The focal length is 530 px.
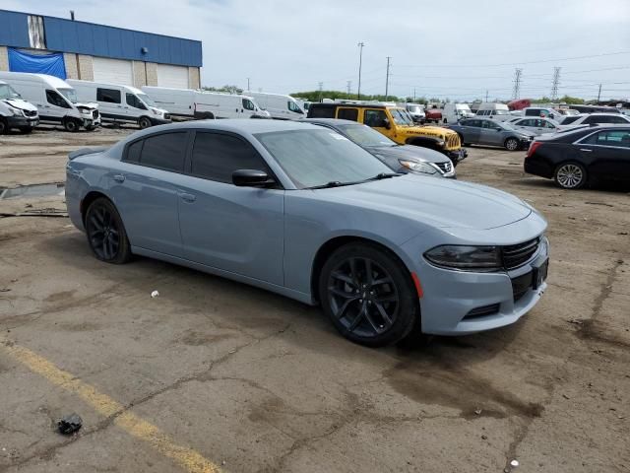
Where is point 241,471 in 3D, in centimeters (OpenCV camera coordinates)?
(-35, 113, 254)

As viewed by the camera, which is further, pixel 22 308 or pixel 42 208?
pixel 42 208

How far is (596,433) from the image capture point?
287 cm

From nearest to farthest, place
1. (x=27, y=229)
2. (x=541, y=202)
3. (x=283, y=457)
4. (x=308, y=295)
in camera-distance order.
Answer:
(x=283, y=457) < (x=308, y=295) < (x=27, y=229) < (x=541, y=202)

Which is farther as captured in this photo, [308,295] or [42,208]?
[42,208]

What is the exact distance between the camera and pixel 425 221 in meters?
3.55

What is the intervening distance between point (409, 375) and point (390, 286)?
24.1 inches

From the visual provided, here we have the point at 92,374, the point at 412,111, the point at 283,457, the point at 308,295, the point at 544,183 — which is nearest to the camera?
the point at 283,457

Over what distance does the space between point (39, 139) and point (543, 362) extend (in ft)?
74.4

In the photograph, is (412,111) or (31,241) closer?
(31,241)

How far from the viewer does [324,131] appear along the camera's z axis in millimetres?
5078

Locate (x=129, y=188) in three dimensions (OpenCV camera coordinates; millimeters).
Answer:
(-1831, -471, 5203)

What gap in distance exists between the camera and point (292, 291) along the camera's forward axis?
13.6 ft

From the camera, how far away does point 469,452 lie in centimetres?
270

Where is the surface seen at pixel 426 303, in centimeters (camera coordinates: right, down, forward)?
(74, 44, 348)

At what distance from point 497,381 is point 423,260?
909 mm

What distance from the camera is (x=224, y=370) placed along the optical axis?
348cm

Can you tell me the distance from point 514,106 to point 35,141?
54679mm

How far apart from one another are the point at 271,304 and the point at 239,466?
207cm

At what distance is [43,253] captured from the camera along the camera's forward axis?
19.7 feet

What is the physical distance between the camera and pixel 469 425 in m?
2.94

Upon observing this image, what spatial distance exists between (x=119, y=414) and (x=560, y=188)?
37.9 ft

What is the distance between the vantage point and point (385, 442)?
2.76 m
